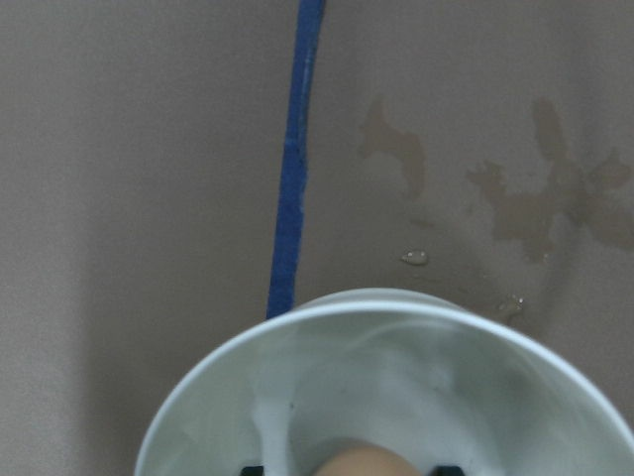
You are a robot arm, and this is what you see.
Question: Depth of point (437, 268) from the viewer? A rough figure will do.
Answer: roughly 15cm

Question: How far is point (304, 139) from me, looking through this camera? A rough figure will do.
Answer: roughly 16cm

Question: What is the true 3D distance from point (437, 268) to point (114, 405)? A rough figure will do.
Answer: roughly 15cm

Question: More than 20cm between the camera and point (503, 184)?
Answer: nope

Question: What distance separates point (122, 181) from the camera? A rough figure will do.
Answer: roughly 18cm

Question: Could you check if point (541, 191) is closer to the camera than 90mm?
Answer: nope

